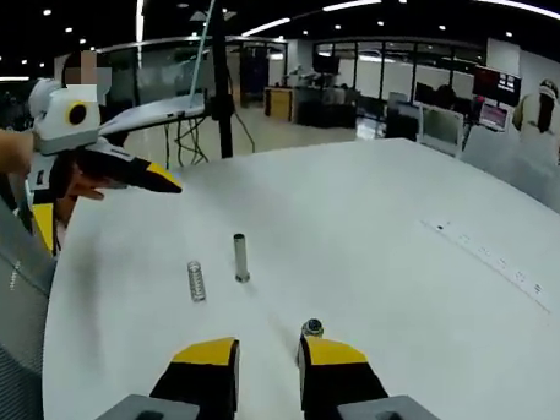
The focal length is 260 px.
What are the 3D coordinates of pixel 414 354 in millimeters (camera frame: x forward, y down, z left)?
(191, 131, -129)

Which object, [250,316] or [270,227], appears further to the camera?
[270,227]

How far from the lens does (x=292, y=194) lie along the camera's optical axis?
481 mm

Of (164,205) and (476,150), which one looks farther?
(476,150)

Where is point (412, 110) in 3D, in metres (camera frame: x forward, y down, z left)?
(4.099, -1.841, -2.442)

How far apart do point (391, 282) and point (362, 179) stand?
32.7 centimetres

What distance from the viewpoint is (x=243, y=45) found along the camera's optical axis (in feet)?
17.664

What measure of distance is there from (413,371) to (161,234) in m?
0.361

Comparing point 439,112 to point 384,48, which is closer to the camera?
point 439,112

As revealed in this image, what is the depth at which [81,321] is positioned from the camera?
0.199 metres

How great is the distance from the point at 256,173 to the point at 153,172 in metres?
0.325

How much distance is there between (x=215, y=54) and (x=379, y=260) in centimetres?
63.8

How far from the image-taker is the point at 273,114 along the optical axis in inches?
217.20

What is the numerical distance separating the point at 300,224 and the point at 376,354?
0.227 meters

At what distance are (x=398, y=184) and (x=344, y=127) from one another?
5.230 m

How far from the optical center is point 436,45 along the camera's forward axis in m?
4.184

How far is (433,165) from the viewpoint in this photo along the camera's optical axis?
716 mm

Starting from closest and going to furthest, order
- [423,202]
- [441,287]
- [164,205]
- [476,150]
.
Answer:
[441,287] → [164,205] → [423,202] → [476,150]

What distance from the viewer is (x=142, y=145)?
357.2 cm

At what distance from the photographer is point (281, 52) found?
5656mm

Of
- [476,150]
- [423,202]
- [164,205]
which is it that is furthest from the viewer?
[476,150]

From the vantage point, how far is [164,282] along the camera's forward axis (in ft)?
0.881

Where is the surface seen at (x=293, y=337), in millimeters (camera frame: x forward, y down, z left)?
(215, 115, -14)
